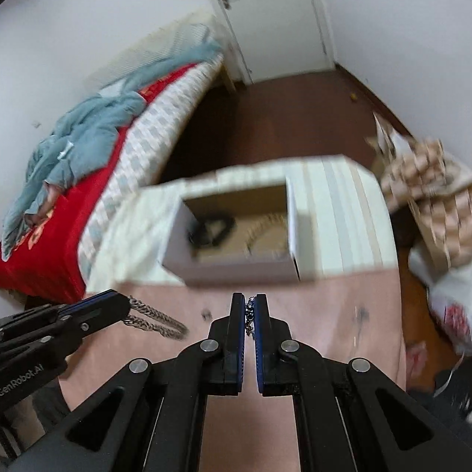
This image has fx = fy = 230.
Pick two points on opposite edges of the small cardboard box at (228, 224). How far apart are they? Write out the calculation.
Actual size ≈ 13.8 cm
Opposite edges: (227, 191), (231, 283)
Apparent size = √((231 - 227)² + (283 - 191)²) = 92 px
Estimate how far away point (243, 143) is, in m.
1.296
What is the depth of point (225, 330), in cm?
9.2
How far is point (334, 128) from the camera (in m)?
1.147
